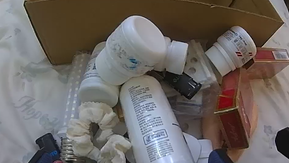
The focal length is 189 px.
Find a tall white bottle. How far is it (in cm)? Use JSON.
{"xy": [156, 134], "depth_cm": 12.3}
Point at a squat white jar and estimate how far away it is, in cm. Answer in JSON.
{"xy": [130, 52], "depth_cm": 12.1}
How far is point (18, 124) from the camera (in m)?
0.178
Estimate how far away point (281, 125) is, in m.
0.204
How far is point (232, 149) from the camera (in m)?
0.173
